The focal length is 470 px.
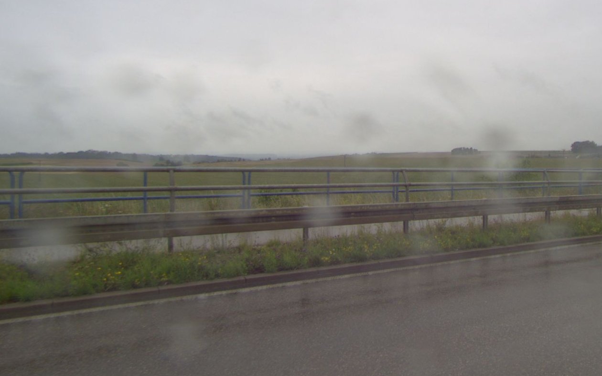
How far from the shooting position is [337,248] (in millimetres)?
7154

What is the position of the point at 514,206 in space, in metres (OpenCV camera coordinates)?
(4.32, 0.38, 9.08)

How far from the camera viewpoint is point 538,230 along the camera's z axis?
29.2 feet

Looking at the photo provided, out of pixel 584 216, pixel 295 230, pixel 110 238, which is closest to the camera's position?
pixel 110 238

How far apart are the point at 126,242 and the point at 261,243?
1853 mm

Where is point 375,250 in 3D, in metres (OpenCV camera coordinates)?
(1.15, 0.91, 7.18)

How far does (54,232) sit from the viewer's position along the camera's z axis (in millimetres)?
5746

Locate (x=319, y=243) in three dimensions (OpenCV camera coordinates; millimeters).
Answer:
(304, 831, 7448)

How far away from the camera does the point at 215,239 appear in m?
7.33

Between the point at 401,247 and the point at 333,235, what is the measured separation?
114 centimetres

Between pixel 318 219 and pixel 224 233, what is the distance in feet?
4.56

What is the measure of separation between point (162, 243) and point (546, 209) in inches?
325

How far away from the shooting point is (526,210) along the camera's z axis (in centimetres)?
1028

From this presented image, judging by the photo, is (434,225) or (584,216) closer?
(434,225)

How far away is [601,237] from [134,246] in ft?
28.7

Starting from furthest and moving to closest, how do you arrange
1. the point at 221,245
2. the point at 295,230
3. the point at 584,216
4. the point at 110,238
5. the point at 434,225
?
the point at 584,216 → the point at 434,225 → the point at 295,230 → the point at 221,245 → the point at 110,238

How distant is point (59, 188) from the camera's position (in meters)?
6.08

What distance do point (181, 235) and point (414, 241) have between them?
3.59 meters

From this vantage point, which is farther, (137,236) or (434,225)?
(434,225)

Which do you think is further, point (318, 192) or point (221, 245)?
point (318, 192)

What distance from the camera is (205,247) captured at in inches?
290

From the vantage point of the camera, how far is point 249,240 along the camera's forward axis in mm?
7415

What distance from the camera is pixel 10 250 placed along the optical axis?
616 centimetres
